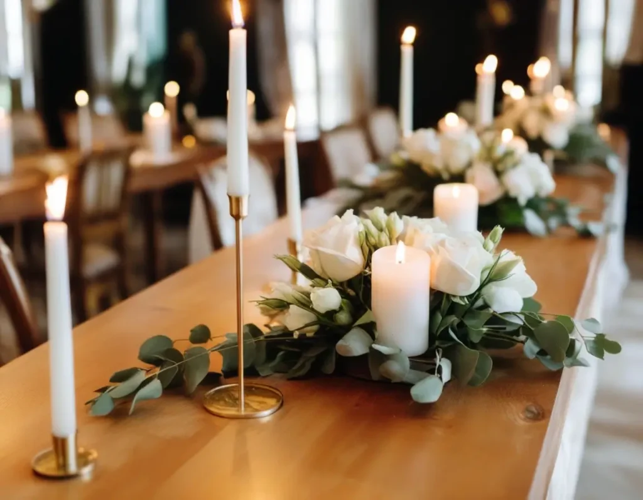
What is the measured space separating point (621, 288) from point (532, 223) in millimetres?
2473

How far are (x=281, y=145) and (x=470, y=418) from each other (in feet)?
12.2

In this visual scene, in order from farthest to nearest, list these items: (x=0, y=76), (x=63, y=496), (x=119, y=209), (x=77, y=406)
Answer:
(x=0, y=76)
(x=119, y=209)
(x=77, y=406)
(x=63, y=496)

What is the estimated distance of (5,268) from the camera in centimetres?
149

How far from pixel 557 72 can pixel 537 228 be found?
14.1ft

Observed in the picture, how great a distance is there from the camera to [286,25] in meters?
6.29

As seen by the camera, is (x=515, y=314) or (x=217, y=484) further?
(x=515, y=314)

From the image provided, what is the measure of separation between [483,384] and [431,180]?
105cm

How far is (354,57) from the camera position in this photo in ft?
21.7

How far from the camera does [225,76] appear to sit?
634 centimetres

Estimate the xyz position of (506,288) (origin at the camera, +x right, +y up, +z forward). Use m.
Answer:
(0.25, -0.05, 1.07)

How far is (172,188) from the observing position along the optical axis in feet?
20.2

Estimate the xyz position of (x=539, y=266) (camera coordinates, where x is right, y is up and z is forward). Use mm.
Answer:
(454, -35, 1676)

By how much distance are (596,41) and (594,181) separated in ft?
11.5

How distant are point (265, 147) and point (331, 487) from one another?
149 inches

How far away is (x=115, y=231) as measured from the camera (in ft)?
10.8

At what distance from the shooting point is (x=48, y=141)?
587cm

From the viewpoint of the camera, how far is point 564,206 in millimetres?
2000

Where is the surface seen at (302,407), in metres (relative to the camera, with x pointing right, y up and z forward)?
(-0.02, -0.20, 1.01)

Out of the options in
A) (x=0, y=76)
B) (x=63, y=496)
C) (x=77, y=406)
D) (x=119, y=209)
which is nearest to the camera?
(x=63, y=496)

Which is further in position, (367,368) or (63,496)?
(367,368)

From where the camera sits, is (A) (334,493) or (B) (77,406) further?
(B) (77,406)

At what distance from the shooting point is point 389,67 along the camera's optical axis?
676 centimetres
